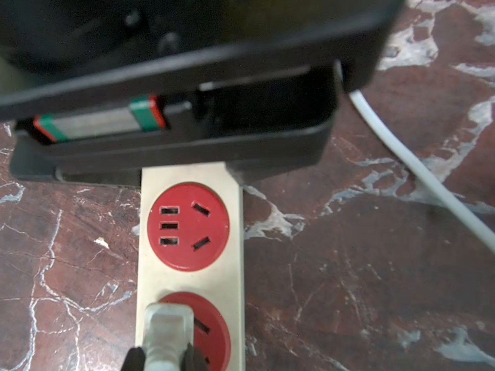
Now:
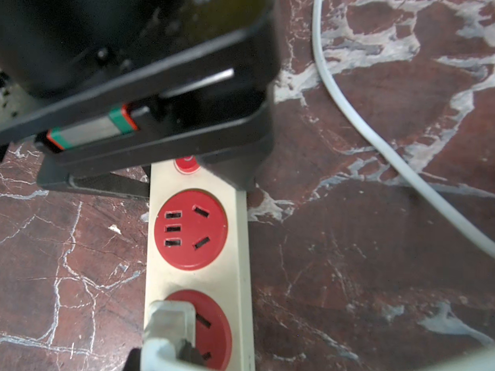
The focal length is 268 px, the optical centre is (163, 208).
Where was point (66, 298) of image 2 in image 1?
[45, 323]
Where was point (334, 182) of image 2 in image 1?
[347, 196]
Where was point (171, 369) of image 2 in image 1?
moved
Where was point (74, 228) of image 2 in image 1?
[52, 241]
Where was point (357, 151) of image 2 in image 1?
[371, 162]
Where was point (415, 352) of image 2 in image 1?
out of view
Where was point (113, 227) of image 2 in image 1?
[99, 240]
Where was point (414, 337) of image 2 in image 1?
[430, 364]
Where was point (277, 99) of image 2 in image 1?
hidden
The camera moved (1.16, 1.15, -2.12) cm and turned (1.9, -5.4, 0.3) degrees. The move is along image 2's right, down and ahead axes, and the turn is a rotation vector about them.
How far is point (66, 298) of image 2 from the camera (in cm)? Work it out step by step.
In image 1: (45, 323)
Lens distortion: small, but non-square pixels can throw off triangulation
Estimated depth ≈ 18.4 cm
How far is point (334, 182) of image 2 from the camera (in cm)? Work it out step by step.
In image 1: (347, 196)
Lens distortion: small
Corrected for the turn = (347, 196) rotated by (-1.9, 5.4, -0.3) degrees = (387, 203)
Shift in x = 387 − 334 = 53 px
Pixels from centre = 387 − 163 = 224 px
Depth = (focal length × move right − pixels from centre × move ahead) ÷ shift = (268 × 1.16 − 224 × (-2.12)) ÷ 53 = (310.88 − (-474.88)) ÷ 53 = 785.76 ÷ 53 = 14.8 cm
